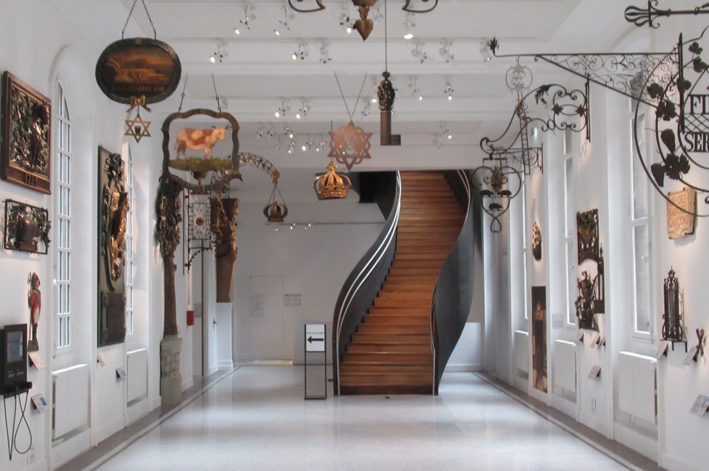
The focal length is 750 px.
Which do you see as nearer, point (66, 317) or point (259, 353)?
point (66, 317)

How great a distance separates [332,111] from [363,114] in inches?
18.8

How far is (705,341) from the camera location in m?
5.91

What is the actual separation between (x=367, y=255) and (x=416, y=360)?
2.56 meters

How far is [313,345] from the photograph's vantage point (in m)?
12.0

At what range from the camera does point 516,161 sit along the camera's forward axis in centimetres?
1239

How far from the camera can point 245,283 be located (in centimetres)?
1958

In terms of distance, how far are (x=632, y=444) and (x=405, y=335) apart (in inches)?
234

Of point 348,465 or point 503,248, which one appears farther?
point 503,248

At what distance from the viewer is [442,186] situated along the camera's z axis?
18.1 m

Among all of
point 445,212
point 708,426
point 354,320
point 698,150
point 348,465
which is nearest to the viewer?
point 698,150

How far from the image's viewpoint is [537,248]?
11.1 meters

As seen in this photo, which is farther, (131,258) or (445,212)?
(445,212)

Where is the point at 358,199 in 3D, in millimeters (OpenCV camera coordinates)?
(109, -937, 19547)

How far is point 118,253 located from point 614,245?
18.4ft

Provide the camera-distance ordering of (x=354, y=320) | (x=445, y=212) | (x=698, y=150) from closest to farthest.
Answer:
1. (x=698, y=150)
2. (x=354, y=320)
3. (x=445, y=212)

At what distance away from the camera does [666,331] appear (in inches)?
254

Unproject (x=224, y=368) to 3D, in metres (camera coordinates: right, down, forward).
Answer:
(-3.01, 3.07, 17.41)

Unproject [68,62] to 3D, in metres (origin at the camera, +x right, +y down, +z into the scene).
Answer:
(-2.89, -1.74, 7.59)

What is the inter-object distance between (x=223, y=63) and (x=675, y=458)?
6.35 metres

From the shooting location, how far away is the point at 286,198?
1933cm

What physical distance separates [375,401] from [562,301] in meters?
3.16

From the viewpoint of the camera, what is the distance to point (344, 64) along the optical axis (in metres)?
8.97
